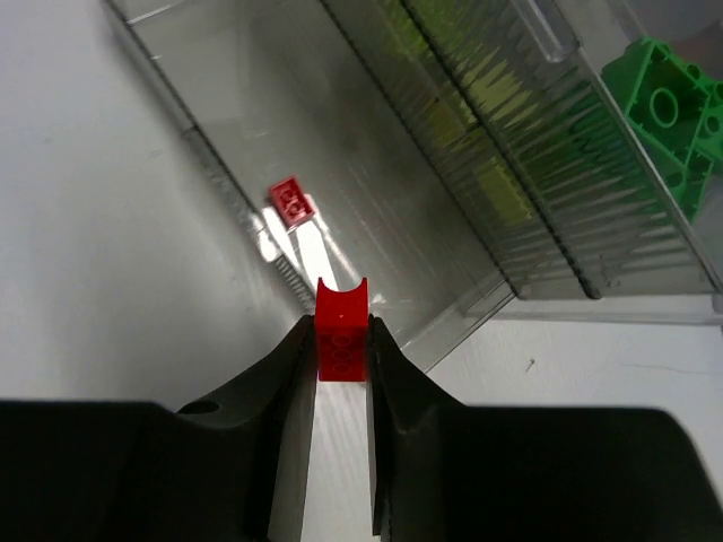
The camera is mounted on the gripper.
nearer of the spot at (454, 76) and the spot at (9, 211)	the spot at (454, 76)
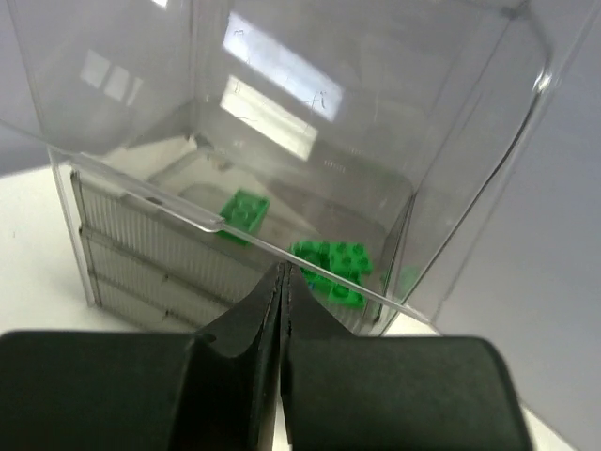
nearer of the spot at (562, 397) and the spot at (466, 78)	the spot at (466, 78)
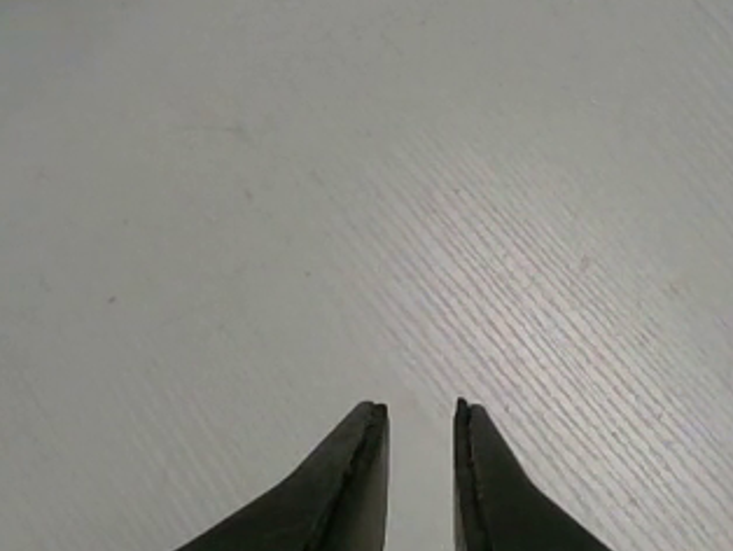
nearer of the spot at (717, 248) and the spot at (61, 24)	the spot at (717, 248)
